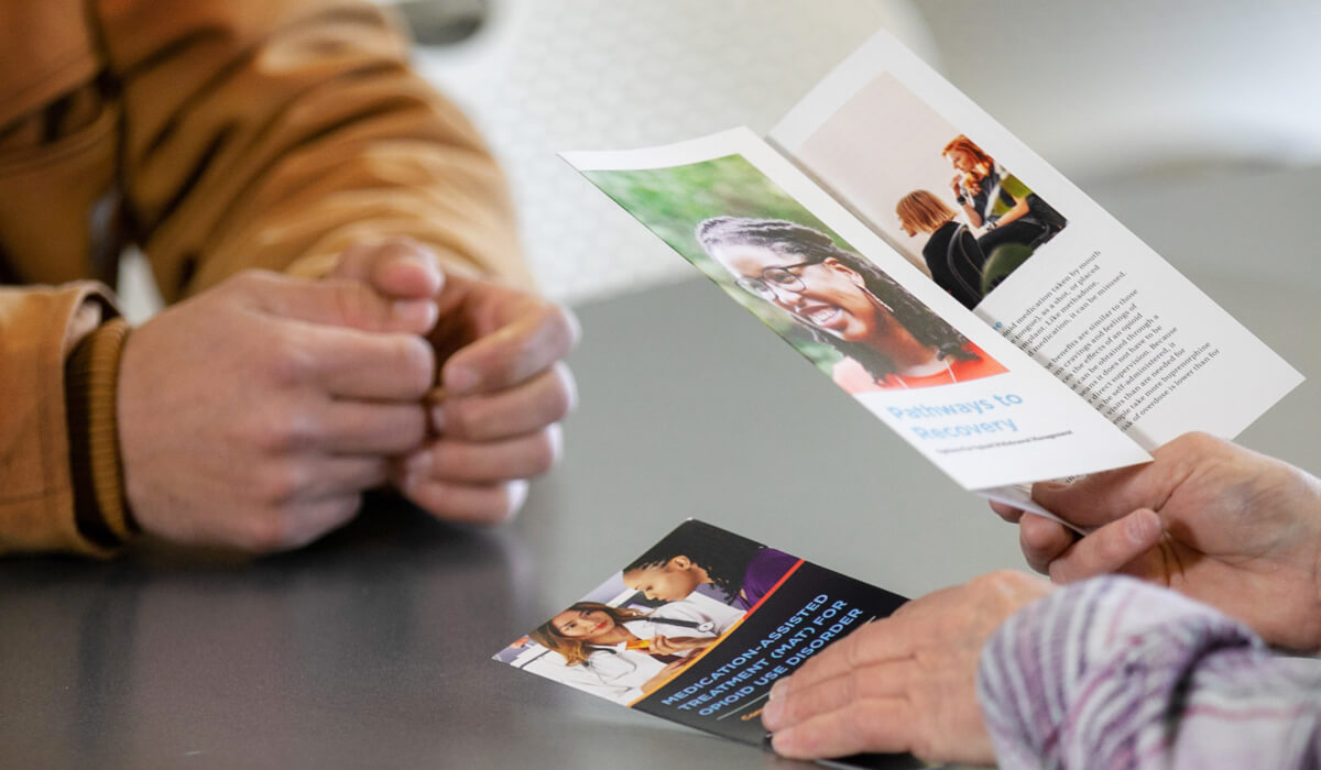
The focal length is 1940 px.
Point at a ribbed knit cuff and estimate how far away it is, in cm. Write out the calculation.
Position in the image: (97, 438)
Opposite edges: (94, 331), (101, 546)
Size in the image = sqrt((101 - 94)^2 + (546 - 331)^2) = 215 px
True size: about 7.5 cm
Distance = focal length * true size / size in the image = 1940 * 7.5 / 215 = 67.7 cm
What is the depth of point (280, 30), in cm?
92.5
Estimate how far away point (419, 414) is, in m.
0.711
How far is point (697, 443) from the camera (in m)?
0.775
